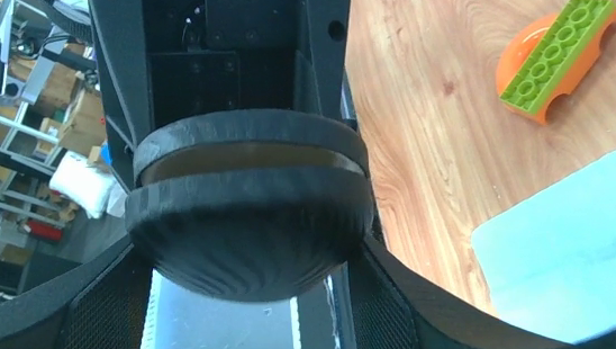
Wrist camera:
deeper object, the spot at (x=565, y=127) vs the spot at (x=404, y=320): spot at (x=565, y=127)
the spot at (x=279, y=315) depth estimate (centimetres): 55.5
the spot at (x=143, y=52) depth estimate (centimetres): 17.1
